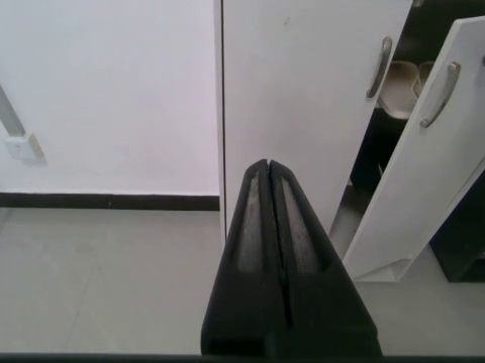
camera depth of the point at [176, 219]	107.0cm.
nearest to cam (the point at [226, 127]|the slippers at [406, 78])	The point at [226, 127].
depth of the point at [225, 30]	41.7cm.
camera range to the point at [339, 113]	52.3cm.
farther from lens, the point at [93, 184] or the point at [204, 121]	The point at [93, 184].
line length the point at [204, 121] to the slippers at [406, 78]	46.9cm.
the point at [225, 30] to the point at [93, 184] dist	76.4cm.
